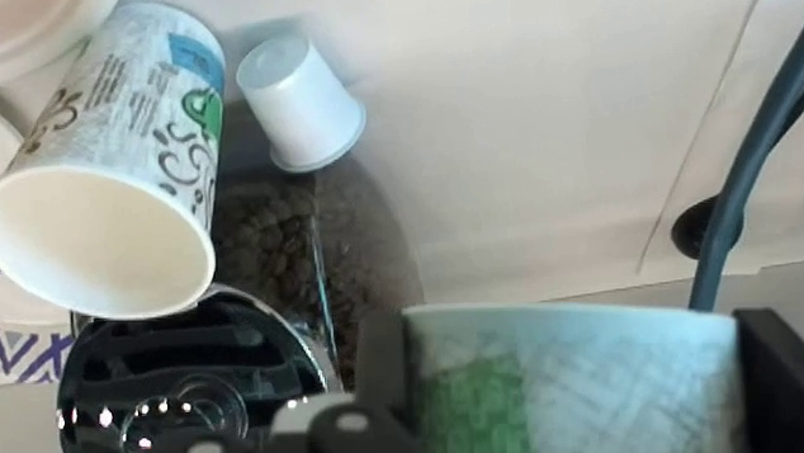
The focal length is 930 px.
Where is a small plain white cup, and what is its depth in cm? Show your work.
Pixel: (302, 103)
Edges: (251, 48), (338, 158)
Size in pixels = sqrt((338 - 251)^2 + (158 - 48)^2) = 140 px
True size ≈ 6.2 cm
Depth = focal length * true size / size in pixels = 930 * 6.2 / 140 = 41.2 cm
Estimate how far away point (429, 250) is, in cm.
58.2
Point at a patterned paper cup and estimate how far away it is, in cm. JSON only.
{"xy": [624, 442], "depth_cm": 14.6}
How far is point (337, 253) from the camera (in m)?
0.429
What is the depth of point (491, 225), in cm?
56.4
